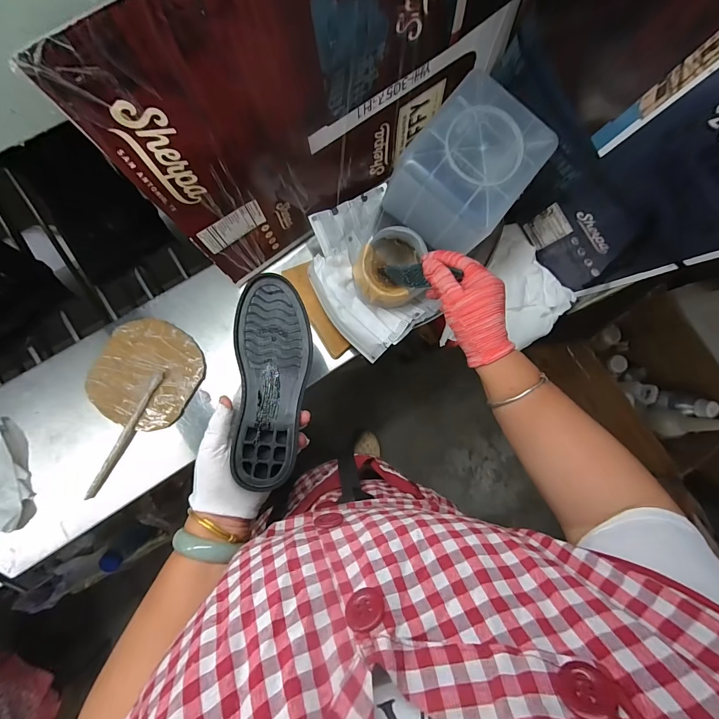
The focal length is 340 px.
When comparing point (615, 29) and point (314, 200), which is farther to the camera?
point (314, 200)

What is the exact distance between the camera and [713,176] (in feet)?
0.96

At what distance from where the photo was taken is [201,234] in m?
0.40

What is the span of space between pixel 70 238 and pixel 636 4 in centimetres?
72.7

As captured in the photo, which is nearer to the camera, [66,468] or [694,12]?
[694,12]

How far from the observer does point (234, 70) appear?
27.4 centimetres

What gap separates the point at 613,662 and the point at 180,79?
458 mm

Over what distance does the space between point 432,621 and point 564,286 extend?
49.5 centimetres

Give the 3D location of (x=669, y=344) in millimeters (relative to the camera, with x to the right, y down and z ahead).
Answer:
(923, -45, 1005)

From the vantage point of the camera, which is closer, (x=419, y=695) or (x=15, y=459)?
(x=419, y=695)

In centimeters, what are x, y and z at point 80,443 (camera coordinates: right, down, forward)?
(-40.3, 12.1, 48.8)

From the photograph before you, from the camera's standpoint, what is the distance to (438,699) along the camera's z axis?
168 mm

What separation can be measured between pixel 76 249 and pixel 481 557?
672mm

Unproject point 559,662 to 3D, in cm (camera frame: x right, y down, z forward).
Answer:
(10.2, 15.5, 17.2)

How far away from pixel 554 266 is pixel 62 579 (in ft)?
3.92

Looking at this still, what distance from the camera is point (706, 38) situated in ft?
0.83

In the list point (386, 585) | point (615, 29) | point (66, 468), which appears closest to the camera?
point (386, 585)

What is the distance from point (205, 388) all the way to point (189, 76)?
0.37 meters

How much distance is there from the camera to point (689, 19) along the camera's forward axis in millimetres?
257

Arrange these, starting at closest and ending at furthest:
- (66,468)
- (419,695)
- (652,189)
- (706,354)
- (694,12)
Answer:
(419,695) → (694,12) → (652,189) → (66,468) → (706,354)

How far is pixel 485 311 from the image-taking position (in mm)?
342

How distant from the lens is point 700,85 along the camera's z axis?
27.0 centimetres

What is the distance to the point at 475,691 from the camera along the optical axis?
169mm
